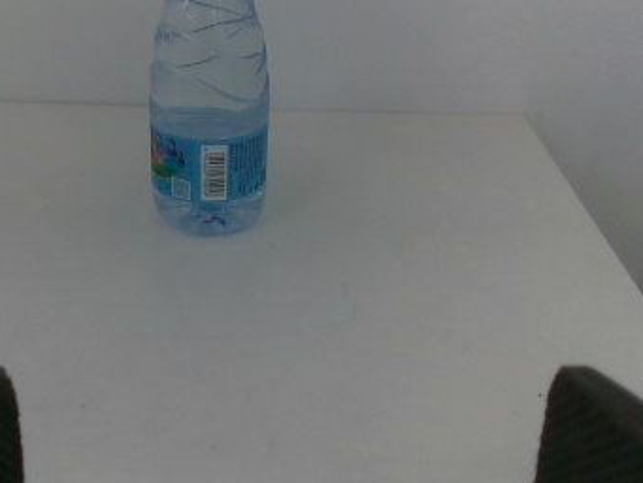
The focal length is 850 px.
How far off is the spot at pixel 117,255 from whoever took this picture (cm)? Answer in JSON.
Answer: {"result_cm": 45.0}
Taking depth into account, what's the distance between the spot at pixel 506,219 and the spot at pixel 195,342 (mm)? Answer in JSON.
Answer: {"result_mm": 218}
